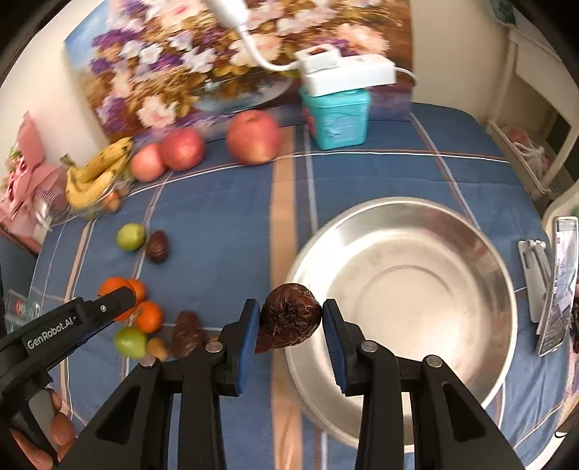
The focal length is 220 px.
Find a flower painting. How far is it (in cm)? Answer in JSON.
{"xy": [167, 85], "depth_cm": 24.5}
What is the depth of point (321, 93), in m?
0.208
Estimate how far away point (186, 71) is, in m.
0.232
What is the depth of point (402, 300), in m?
0.181
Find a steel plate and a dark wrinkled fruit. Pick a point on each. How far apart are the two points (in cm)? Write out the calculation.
Steel plate: pixel (407, 270), depth ≈ 19.2 cm
Dark wrinkled fruit: pixel (290, 315), depth ≈ 11.0 cm
Difference in the image plane ≈ 11.4 cm
Depth difference = 19.2 - 11.0 = 8.2 cm
Total distance = sqrt(difference in the image plane^2 + depth difference^2) = sqrt(11.4^2 + 8.2^2) = 14.0 cm
